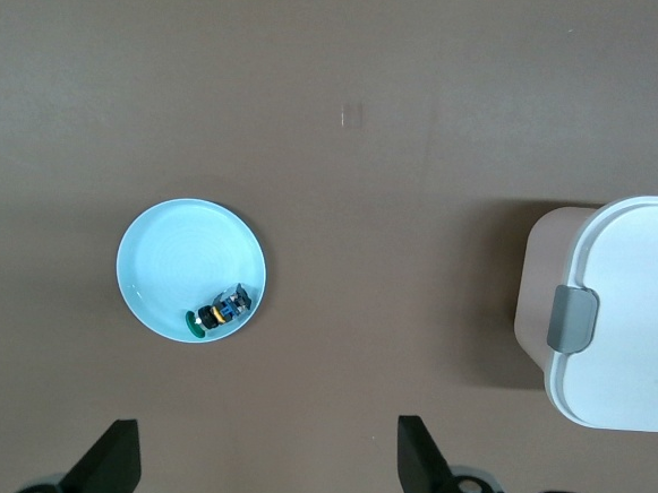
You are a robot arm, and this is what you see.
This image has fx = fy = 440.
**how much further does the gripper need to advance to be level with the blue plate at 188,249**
Around 15.8 in

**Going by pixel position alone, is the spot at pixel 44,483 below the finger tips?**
Yes

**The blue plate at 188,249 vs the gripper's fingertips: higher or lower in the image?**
Higher

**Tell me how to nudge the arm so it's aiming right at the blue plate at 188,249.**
Left by 5.2 in, up by 1.6 in

